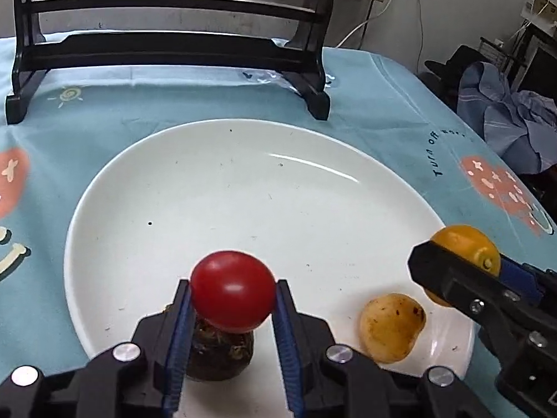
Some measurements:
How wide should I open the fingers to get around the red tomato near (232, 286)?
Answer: Close to 28 mm.
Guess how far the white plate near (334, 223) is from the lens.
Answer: Maybe 249 mm.
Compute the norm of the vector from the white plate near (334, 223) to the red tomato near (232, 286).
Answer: I'd say 162 mm.
